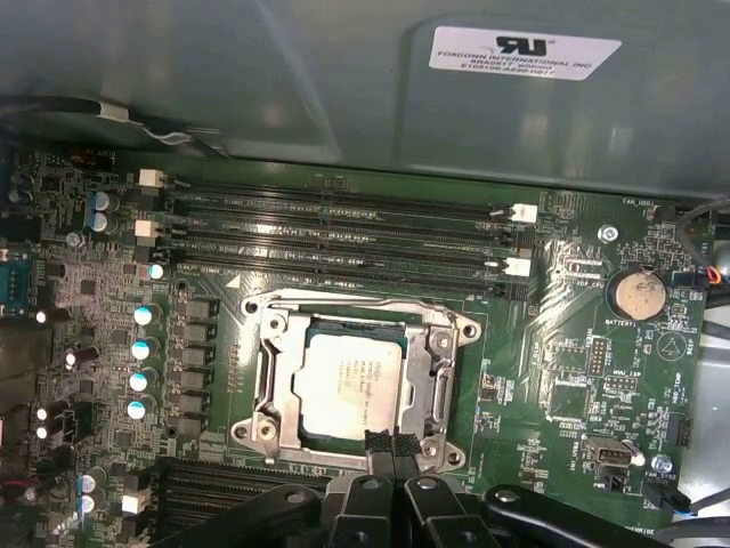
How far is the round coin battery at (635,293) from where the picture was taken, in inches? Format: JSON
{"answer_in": 7.3}
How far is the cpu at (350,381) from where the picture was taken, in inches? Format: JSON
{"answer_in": 7.5}
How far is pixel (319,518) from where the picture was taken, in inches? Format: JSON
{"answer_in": 4.1}
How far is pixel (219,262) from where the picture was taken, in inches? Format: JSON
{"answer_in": 7.8}
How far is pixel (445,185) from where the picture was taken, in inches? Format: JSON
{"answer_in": 7.5}
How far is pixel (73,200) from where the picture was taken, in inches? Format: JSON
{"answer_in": 7.9}
